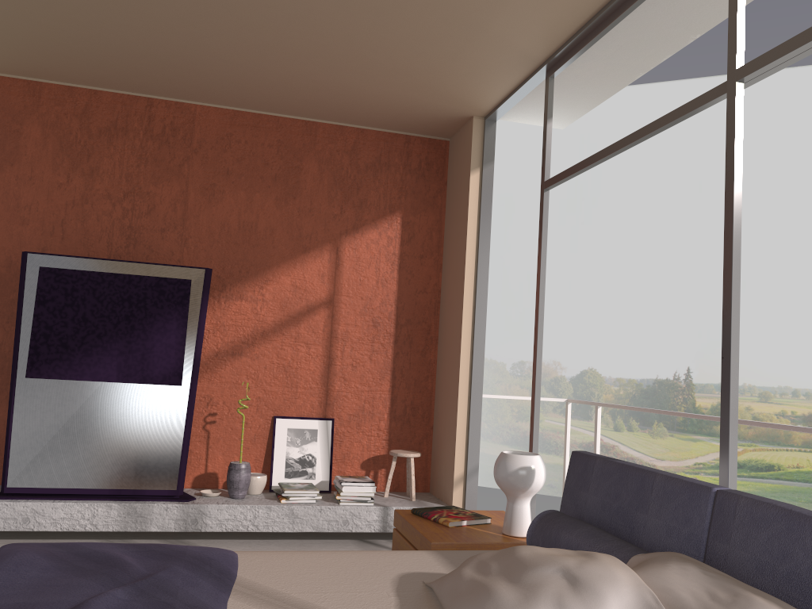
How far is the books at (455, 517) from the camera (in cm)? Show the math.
Opposite edges: (418, 516), (487, 516)
Physical span ~ 31.7 cm
Span in pixels = 487 - 418 = 69 px
Focal length ~ 700 px
Depth = focal length * physical span / span in pixels = 700 * 31.7 / 69 = 321.6 cm
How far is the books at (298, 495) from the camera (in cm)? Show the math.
Opposite edges: (276, 495), (322, 497)
Physical span ~ 32.5 cm
Span in pixels = sqrt((322 - 276)**2 + (497 - 495)**2) = 46 px
Depth = focal length * physical span / span in pixels = 700 * 32.5 / 46 = 494.6 cm
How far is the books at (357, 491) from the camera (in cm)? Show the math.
Opposite edges: (334, 489), (376, 490)
Physical span ~ 29.9 cm
Span in pixels = sqrt((376 - 334)**2 + (490 - 489)**2) = 42 px
Depth = focal length * physical span / span in pixels = 700 * 29.9 / 42 = 498.3 cm
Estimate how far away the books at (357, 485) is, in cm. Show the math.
Opposite edges: (333, 483), (375, 485)
Physical span ~ 30.5 cm
Span in pixels = sqrt((375 - 333)**2 + (485 - 483)**2) = 42 px
Depth = focal length * physical span / span in pixels = 700 * 30.5 / 42 = 508.3 cm
